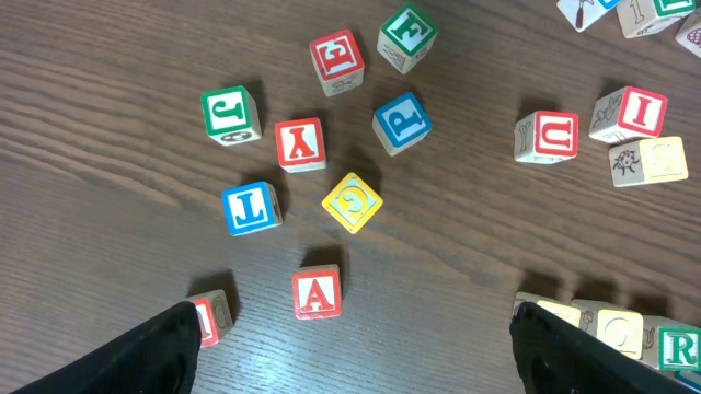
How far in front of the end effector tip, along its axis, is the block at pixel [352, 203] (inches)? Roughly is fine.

5 inches more.

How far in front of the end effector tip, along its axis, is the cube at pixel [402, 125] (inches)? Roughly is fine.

6 inches more.

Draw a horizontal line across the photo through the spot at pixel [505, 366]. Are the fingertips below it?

No.

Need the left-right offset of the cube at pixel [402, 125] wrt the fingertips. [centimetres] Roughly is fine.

It comes to 3 centimetres right.

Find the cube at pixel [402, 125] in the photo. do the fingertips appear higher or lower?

In the photo, the fingertips appear lower than the cube at pixel [402, 125].

